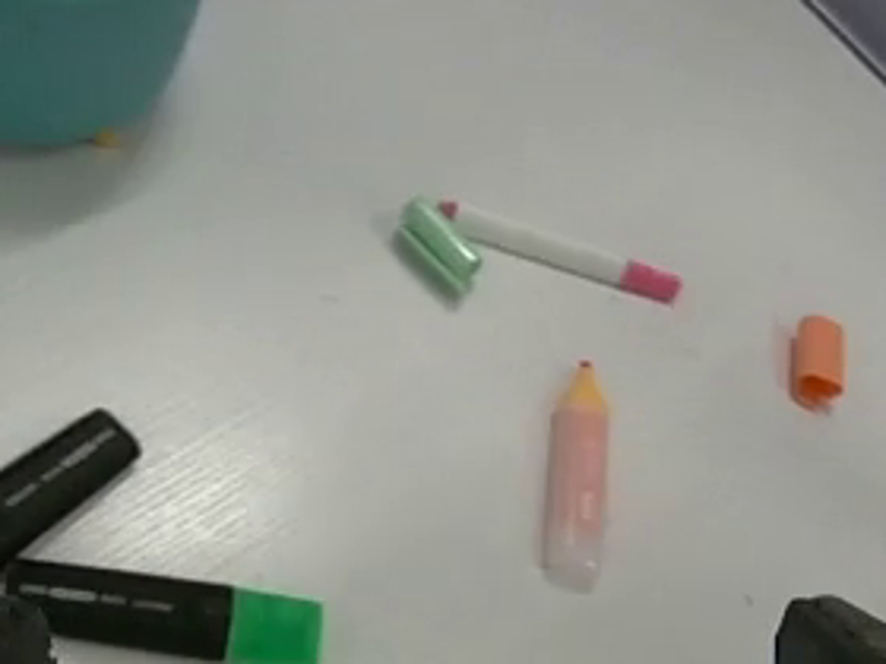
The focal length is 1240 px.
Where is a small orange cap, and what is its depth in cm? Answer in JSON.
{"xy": [817, 339], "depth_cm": 59.6}
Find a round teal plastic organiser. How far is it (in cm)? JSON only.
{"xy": [11, 17], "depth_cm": 41.0}
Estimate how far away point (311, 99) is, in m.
0.56
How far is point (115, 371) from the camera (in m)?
0.46
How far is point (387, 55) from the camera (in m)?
0.59
